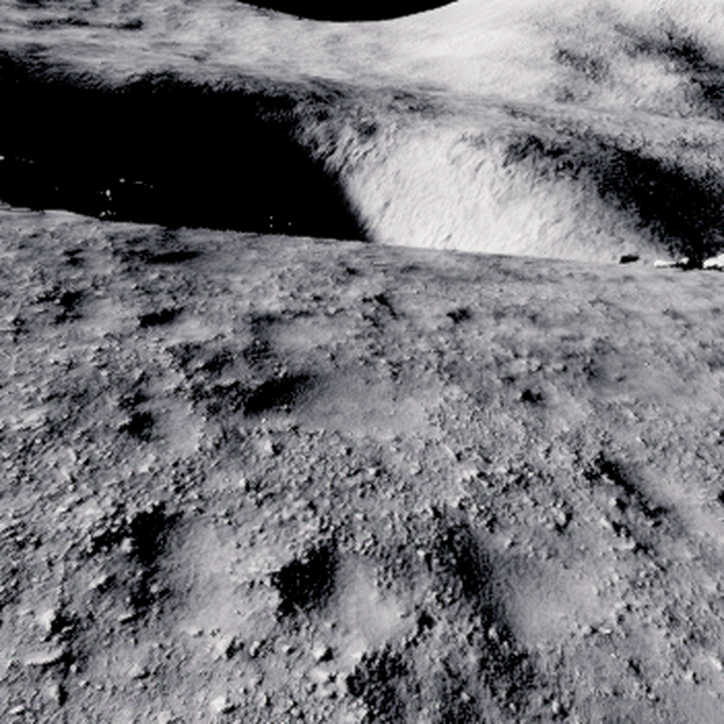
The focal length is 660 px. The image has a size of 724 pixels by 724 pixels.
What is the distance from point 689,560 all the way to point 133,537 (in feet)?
13.2

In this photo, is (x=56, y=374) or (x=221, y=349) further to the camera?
(x=221, y=349)

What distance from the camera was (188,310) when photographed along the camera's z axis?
7548 millimetres

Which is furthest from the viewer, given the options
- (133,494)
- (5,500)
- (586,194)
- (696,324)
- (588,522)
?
(586,194)

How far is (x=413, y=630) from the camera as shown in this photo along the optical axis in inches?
151

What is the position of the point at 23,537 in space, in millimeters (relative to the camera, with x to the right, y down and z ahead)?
(-2088, 1080, 3736)

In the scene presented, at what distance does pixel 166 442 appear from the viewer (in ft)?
16.5

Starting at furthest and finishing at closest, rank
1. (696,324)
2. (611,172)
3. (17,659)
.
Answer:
(611,172), (696,324), (17,659)

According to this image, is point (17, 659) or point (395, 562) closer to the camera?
point (17, 659)

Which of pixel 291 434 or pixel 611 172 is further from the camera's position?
pixel 611 172

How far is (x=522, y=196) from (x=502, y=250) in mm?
9517

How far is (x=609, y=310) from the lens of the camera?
10880 millimetres

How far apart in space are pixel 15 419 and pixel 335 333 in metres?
3.88

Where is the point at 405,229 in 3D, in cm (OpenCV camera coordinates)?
(445, -1503, 8028)

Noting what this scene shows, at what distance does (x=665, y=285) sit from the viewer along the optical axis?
45.8 feet

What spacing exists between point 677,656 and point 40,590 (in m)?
3.81

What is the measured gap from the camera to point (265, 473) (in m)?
4.94

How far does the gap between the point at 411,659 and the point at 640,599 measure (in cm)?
183

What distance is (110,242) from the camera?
30.6 ft

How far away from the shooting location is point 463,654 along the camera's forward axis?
3.76 m

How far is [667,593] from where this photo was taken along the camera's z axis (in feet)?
15.5

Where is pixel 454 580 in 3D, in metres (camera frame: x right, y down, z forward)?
(0.58, 1.44, 4.32)

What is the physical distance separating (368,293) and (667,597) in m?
5.75
